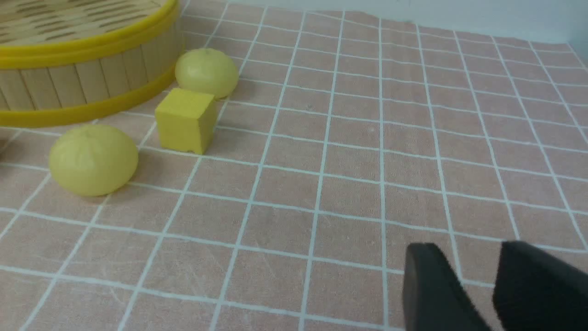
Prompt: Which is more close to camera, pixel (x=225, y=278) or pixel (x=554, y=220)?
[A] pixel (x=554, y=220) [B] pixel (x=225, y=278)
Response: B

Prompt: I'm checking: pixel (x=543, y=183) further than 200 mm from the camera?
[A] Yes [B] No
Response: A

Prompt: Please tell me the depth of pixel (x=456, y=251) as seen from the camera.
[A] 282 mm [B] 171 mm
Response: A

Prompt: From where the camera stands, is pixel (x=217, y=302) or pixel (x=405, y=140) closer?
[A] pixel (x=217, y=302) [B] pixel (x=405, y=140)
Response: A

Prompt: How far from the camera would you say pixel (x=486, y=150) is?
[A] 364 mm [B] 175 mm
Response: A

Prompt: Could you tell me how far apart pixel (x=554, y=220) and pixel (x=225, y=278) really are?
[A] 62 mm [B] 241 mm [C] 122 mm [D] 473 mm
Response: B

